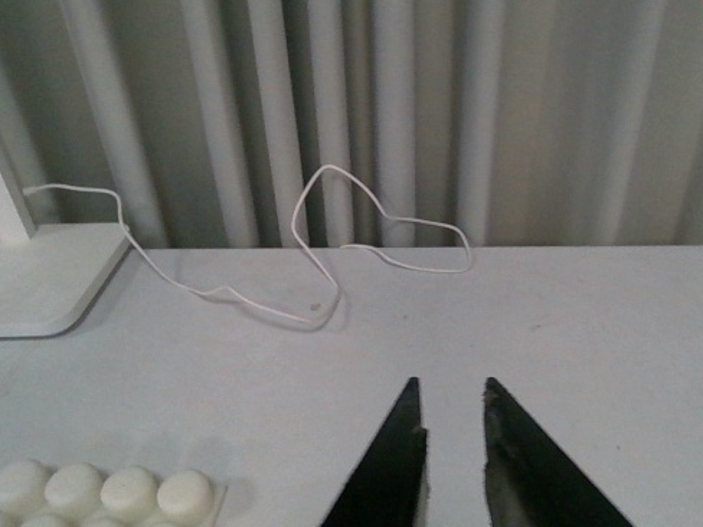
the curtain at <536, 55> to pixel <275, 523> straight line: 42.0 cm.
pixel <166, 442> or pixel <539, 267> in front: Pixel <166, 442>.
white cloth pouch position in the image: Not in the image.
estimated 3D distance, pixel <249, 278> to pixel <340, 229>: 10.0 cm.
